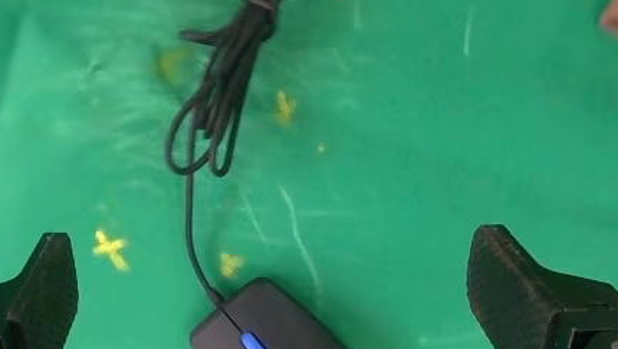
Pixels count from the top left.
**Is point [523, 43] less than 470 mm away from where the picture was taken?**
Yes.

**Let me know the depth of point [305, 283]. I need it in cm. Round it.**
30 cm.

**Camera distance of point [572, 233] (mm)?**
350 mm.

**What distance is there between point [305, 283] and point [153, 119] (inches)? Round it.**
4 in.

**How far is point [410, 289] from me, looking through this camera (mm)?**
324 mm.

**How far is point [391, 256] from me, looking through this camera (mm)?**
313 mm.

